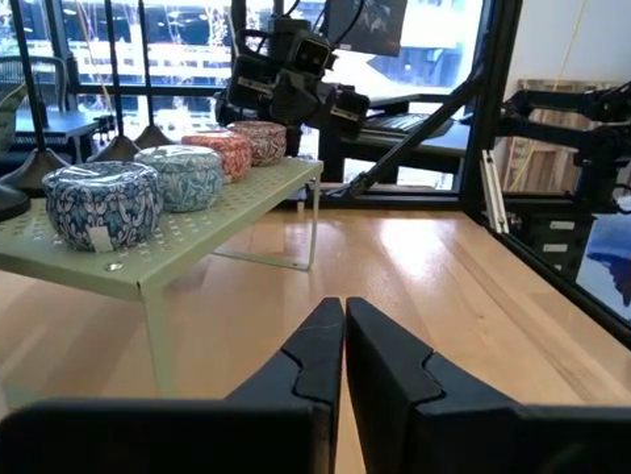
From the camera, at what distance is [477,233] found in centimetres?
68.3

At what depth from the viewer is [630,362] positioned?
394 mm

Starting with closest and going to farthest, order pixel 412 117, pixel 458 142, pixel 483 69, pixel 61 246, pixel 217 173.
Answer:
pixel 61 246 → pixel 217 173 → pixel 483 69 → pixel 458 142 → pixel 412 117

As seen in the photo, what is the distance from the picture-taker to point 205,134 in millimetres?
370

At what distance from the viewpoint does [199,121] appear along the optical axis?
3.326 metres

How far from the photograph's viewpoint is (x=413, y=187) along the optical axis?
0.873m

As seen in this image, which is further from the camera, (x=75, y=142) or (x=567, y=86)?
(x=567, y=86)

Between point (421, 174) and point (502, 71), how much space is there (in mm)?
374

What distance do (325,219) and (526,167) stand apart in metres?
3.273

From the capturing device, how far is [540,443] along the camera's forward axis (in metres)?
0.035

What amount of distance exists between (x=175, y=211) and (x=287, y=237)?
1.117 feet

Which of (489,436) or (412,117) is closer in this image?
(489,436)

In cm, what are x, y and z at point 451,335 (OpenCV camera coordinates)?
(13.3, 9.6, 41.9)

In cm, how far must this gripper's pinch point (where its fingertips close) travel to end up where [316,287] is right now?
38.6

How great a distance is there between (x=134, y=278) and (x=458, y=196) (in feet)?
2.276

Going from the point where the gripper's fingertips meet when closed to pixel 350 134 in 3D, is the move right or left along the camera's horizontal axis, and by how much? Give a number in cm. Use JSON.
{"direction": "right", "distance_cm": 4.3}

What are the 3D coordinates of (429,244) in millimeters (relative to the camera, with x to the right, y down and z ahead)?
(168, 11, 636)

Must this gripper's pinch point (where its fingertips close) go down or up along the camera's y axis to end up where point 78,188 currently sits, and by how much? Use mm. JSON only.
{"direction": "up", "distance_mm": 45}

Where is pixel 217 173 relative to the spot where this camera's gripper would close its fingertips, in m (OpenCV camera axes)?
(-0.077, -0.066, 0.196)

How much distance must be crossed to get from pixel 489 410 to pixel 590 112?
0.893 m

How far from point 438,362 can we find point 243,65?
52.5cm

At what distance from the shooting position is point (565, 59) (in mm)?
3122

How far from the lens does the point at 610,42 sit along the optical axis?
3088 millimetres

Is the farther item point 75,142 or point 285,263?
point 75,142

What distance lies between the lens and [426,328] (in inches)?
16.78

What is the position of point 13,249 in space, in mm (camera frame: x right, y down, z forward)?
(-172, 7, 234)

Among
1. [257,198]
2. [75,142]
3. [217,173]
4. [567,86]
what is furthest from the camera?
[567,86]
